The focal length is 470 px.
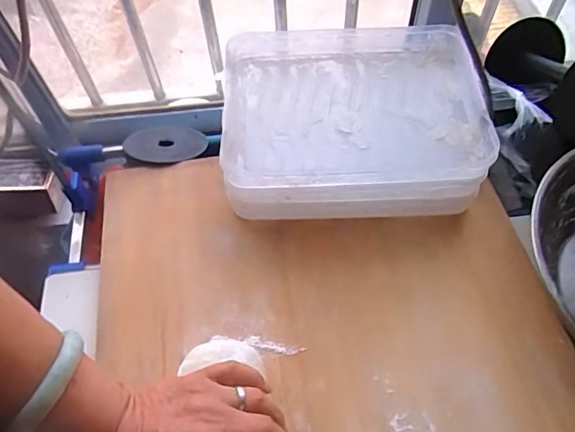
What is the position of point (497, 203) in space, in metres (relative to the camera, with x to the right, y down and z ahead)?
(0.235, -0.014, 0.525)

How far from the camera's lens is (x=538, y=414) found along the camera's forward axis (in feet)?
1.346

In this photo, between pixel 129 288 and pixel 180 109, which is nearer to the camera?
pixel 129 288

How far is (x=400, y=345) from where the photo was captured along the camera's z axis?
447 mm

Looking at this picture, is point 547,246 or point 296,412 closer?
point 296,412

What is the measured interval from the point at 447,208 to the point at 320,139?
0.520 ft

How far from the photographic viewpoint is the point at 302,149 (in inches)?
19.59

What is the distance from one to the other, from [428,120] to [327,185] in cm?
14.5

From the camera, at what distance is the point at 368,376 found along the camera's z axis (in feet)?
1.422

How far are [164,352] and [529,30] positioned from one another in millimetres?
577

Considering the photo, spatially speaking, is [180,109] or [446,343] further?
[180,109]

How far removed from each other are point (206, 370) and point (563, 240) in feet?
1.342

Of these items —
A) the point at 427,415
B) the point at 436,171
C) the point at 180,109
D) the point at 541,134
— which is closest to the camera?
the point at 427,415

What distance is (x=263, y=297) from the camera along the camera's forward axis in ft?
1.563

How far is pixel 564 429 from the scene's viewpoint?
15.85 inches

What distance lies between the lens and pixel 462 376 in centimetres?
42.7

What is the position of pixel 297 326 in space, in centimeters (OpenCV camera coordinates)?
(1.0, 10.8, 46.0)

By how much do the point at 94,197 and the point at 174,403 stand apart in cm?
38.1

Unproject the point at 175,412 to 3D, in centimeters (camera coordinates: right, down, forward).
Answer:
(-8.3, 14.4, 34.4)

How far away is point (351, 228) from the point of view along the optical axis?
51.8cm

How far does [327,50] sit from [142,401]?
1.384 ft

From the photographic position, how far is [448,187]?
0.474 meters

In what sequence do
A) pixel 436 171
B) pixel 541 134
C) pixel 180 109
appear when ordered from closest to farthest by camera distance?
pixel 436 171
pixel 541 134
pixel 180 109
